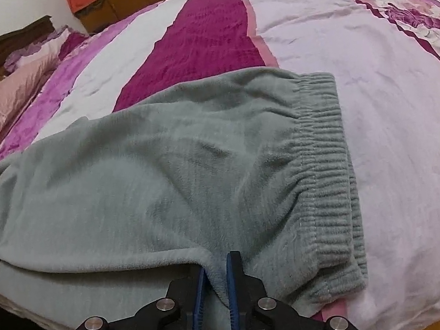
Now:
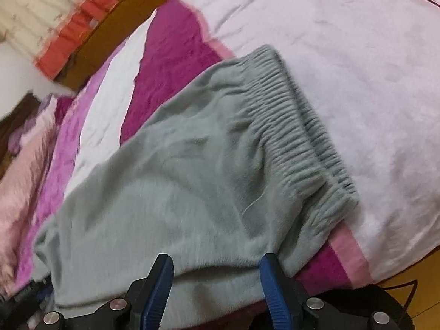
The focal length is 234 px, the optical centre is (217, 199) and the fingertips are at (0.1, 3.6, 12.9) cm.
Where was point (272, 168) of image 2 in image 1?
[299, 225]
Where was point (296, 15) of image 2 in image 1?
[357, 56]
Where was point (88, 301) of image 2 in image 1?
[28, 267]
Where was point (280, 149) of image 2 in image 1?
[316, 209]
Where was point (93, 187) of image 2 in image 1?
[69, 144]
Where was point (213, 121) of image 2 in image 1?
[239, 132]
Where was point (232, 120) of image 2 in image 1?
[270, 151]
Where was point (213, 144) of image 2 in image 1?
[234, 164]
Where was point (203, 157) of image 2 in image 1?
[216, 172]
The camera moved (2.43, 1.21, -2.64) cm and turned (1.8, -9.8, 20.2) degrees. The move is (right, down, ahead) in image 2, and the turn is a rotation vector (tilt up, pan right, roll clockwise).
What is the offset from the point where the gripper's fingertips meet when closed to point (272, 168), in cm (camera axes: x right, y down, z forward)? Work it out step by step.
Match in image 1: (299, 225)
Lens distortion: small
Corrected for the turn = (299, 225) rotated by (-1.8, 9.8, -20.2) degrees = (353, 195)
Parallax in x = 353 - 272 = 81 px
Pixels from centre = 353 - 217 = 136 px
Depth = (focal length * move right - pixels from centre * move ahead) / parallax = (234 * 2.43 - 136 * (-2.64)) / 81 = (568.62 - (-359.04)) / 81 = 927.66 / 81 = 11.5 cm
Right of the camera = (x - centre x) * depth / focal length = (272 - 217) * 11.5 / 234 = 2.7 cm
Down from the camera = (y - centre y) * depth / focal length = (168 - 199) * 11.5 / 234 = -1.5 cm
Offset = (right, down, depth) - fingertips = (2.7, -1.5, 11.5) - (0.1, 3.6, 12.9) = (2.6, -5.1, -1.4) cm
Between the fingers? no
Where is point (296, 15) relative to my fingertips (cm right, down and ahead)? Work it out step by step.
Match in image 1: (357, 56)
Lens distortion: noticeable, but triangulation still works here
Corrected for the turn = (357, 56) rotated by (-1.8, 9.8, -20.2) degrees = (348, 2)
Parallax in x = 348 - 296 = 52 px
Pixels from centre = 348 - 217 = 131 px
Depth = (focal length * move right - pixels from centre * move ahead) / parallax = (234 * 2.43 - 131 * (-2.64)) / 52 = (568.62 - (-345.84)) / 52 = 914.46 / 52 = 17.6 cm
Right of the camera ≈ 8.2 cm
Down from the camera ≈ -19.1 cm
Offset = (right, down, depth) - fingertips = (8.2, -19.1, 17.6) - (0.1, 3.6, 12.9) = (8.1, -22.7, 4.7) cm
Between the fingers? no
